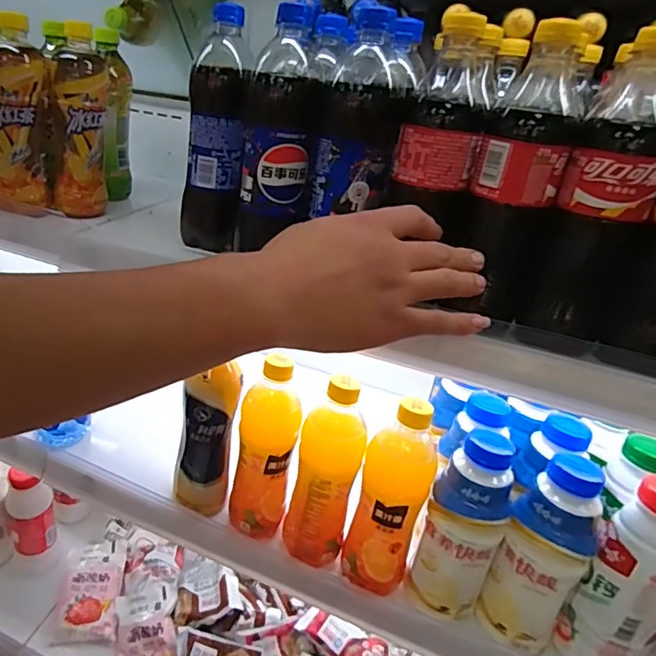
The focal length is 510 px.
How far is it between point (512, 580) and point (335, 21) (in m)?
0.529

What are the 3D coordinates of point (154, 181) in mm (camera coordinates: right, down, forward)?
(-272, -230, 753)

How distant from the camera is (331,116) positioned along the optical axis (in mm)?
427

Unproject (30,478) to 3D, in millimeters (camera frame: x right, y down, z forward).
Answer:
(-424, 213, 690)

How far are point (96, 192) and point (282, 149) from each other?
0.276 m

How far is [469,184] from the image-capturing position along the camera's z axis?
42.9cm

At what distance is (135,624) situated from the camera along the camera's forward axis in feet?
2.324

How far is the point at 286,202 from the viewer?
46.7 cm

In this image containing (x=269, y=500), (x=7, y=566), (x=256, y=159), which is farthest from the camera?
(x=7, y=566)

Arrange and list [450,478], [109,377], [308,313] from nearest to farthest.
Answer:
1. [109,377]
2. [308,313]
3. [450,478]

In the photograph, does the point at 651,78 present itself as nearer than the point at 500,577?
Yes

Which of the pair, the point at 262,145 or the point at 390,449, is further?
the point at 390,449

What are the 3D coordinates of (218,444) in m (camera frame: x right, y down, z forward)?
(-0.119, 0.122, 0.545)

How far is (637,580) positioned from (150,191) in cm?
70.6

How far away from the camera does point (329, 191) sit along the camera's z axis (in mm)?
440

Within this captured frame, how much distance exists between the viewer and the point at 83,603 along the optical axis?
2.348 feet

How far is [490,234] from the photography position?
43.7 centimetres

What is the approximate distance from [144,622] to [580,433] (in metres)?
0.600

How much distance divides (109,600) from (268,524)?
0.358 m

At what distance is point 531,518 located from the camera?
0.485 metres

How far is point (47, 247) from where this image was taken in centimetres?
52.5

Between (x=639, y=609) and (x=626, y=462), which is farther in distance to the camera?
(x=626, y=462)

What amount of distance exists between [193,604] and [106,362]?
59.2 centimetres
